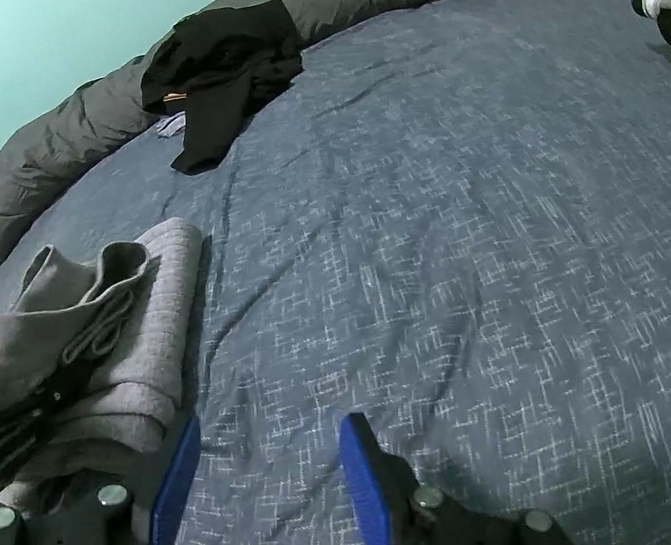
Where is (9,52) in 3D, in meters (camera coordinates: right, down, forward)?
(-0.985, -0.789, 0.748)

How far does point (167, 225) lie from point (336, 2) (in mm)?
603

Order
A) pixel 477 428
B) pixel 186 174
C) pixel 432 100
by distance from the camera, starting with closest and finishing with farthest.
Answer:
pixel 477 428 → pixel 432 100 → pixel 186 174

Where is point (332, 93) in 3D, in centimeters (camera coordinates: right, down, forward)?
(0.4, -23.8, 47.3)

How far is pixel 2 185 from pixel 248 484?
3.429 ft

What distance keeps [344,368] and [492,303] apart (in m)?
0.093

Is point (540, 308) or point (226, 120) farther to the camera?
point (226, 120)

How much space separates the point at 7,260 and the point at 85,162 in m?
0.364

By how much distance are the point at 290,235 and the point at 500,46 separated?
15.00 inches

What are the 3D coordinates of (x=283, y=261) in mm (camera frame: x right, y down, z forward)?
(-39, -9, 295)

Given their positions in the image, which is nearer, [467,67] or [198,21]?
[467,67]

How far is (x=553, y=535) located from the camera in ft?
0.199

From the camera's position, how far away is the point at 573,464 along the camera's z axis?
135mm

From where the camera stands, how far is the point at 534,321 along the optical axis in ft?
0.620

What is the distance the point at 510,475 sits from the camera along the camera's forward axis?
0.145 meters

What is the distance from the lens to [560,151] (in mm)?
253

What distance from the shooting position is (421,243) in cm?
25.4

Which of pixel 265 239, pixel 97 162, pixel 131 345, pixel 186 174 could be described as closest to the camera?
pixel 131 345

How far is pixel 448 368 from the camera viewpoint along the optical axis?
192 millimetres

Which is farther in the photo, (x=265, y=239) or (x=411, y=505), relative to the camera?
(x=265, y=239)

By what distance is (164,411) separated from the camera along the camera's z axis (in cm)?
21.8

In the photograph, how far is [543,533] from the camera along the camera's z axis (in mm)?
62

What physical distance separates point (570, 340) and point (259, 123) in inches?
18.42
